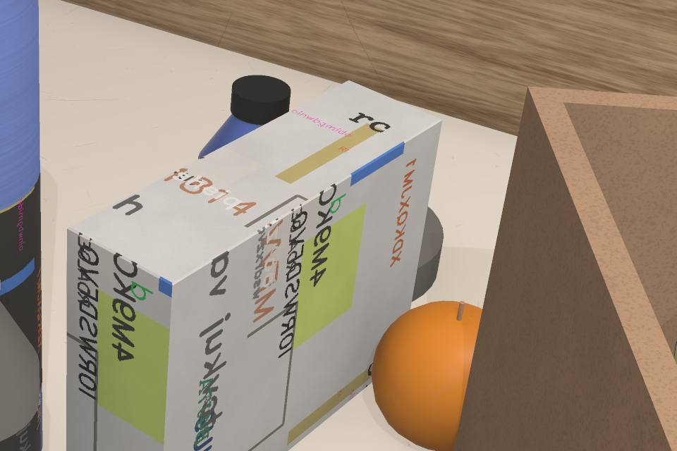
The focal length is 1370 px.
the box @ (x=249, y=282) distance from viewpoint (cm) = 58.2
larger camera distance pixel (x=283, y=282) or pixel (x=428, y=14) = pixel (x=428, y=14)
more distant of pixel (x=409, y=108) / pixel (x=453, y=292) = pixel (x=453, y=292)
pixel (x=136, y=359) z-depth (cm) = 56.6
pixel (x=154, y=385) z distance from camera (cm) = 56.5
